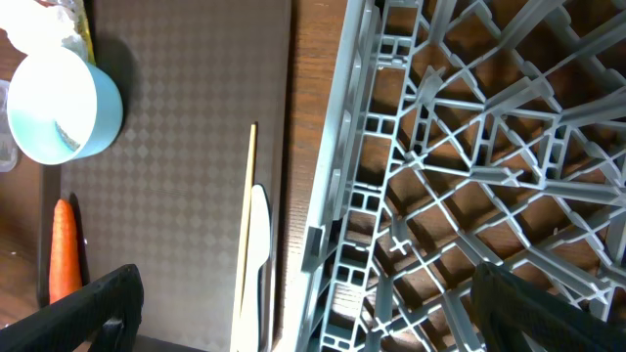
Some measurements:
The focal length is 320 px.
What's the approach-axis offset to the orange carrot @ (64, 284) from the fingertips? I need it in millimeters. 196 millimetres
Lateral offset, tool tip to the orange carrot? I need it in millimeters. 277 millimetres left
